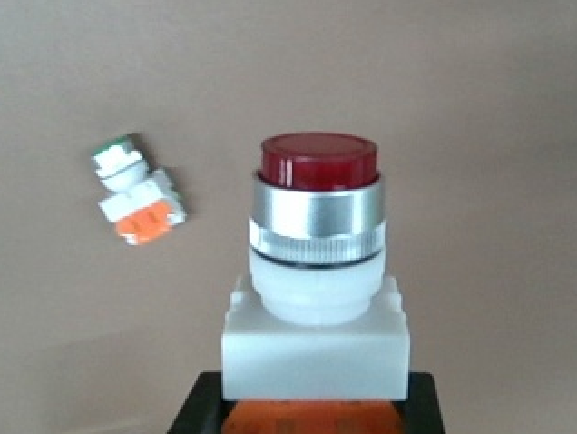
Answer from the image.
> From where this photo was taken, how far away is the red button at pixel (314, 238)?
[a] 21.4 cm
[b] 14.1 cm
[b] 14.1 cm
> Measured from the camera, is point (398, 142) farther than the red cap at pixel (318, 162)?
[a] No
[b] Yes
[b] Yes
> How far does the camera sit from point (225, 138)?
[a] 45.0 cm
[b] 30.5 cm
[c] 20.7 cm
[a] 45.0 cm
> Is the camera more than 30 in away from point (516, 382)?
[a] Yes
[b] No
[b] No
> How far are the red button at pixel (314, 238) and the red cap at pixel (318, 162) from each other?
1.5 cm
